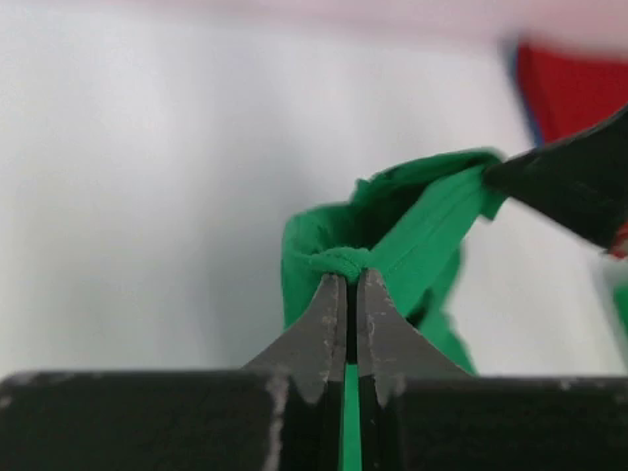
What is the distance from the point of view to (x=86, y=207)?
1.527 feet

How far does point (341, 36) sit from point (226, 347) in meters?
0.411

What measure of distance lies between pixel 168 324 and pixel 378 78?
389mm

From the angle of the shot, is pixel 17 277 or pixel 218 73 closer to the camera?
pixel 17 277

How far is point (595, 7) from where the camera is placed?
679mm

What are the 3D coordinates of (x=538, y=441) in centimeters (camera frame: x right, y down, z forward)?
(1.4, 1.3, 3.1)

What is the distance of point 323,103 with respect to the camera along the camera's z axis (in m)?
0.592

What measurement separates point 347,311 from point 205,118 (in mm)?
463

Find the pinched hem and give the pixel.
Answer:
(344, 259)

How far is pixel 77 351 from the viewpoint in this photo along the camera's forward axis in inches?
16.53

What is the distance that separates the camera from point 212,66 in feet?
1.852

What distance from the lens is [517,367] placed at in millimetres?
536

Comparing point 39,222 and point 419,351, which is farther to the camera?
point 39,222

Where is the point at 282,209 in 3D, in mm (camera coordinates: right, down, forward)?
(-32, -27, 522)

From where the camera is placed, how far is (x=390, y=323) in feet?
0.329

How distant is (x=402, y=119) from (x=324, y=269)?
0.512 m

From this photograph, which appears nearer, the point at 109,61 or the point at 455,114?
the point at 109,61

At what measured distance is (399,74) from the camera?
65.0cm
